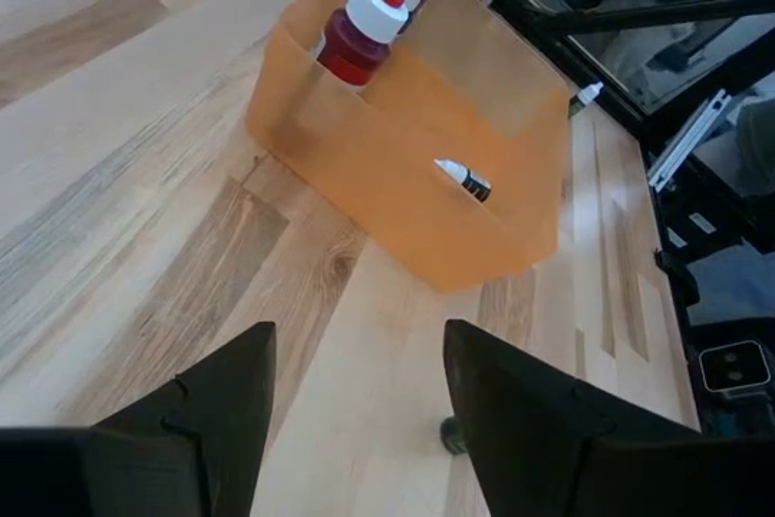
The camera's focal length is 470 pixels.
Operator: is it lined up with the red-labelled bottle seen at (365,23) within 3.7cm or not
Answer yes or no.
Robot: No.
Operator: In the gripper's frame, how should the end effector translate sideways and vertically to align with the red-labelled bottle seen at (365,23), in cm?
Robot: Right: 0.9cm and up: 8.6cm.
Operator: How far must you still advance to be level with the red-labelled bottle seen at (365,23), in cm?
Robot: 13.7cm.
